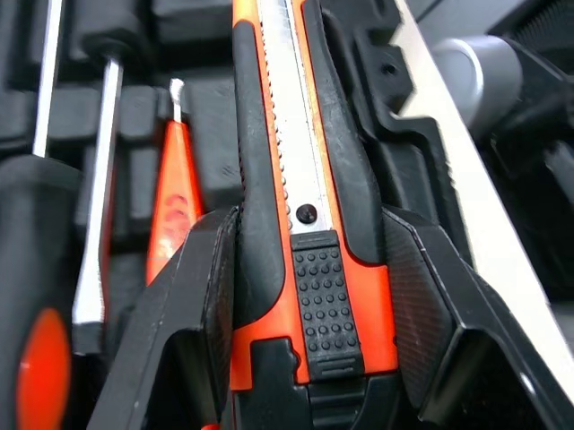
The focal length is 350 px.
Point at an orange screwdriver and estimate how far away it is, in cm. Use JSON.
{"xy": [178, 202], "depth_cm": 10.4}
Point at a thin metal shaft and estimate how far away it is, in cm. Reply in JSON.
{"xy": [88, 304], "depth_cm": 8.6}
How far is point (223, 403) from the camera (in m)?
0.07
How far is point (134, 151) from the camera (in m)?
0.11
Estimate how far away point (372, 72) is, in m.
0.11
